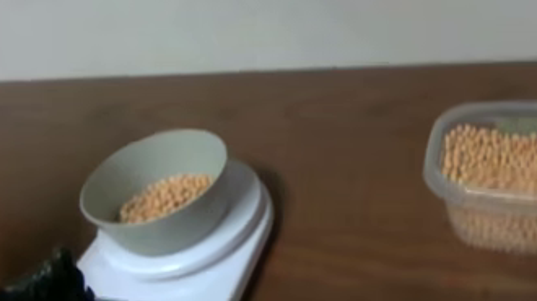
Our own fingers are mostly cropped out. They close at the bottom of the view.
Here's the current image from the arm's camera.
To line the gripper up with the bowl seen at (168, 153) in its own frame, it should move 14.8 centimetres left and 17.4 centimetres down.
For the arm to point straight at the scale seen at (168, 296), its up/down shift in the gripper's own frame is 22.8 centimetres down.
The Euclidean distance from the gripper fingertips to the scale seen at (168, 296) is 33.9 centimetres.
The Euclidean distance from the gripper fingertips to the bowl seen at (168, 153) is 40.5 centimetres.
